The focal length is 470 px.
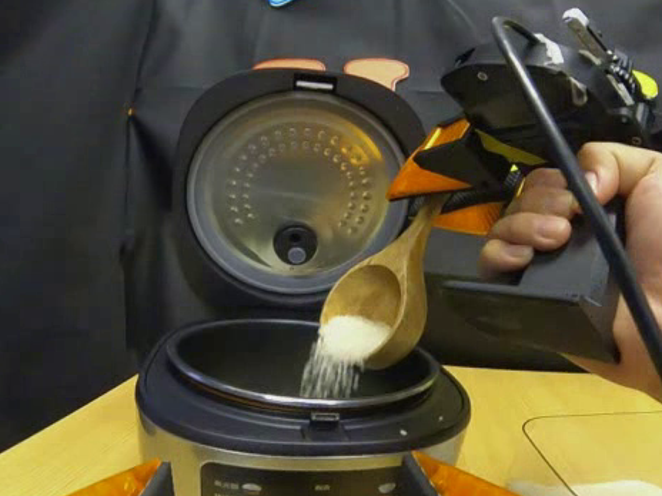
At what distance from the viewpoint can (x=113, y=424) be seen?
38.4 cm

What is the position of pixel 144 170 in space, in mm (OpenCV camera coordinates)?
(-377, -186, 858)

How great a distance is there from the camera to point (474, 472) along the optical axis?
0.381 m

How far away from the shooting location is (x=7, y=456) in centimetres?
27.8

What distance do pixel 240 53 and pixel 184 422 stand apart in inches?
34.64

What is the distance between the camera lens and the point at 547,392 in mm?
611

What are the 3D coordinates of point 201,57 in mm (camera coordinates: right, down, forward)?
(-265, -467, 860)

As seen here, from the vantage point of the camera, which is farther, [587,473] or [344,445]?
[587,473]

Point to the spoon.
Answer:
[380, 294]

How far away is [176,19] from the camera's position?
0.869 metres

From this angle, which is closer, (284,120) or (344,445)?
(344,445)

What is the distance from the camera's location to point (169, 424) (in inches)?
7.68

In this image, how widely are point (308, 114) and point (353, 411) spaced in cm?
24.9

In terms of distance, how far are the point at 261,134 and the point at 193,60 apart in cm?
66.6

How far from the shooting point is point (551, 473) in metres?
0.366

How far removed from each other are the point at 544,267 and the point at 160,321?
0.835 meters

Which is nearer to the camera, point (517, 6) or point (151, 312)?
point (517, 6)

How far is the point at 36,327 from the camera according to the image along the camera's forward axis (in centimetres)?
71.2

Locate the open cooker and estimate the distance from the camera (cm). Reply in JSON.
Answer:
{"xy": [303, 431], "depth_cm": 20.1}
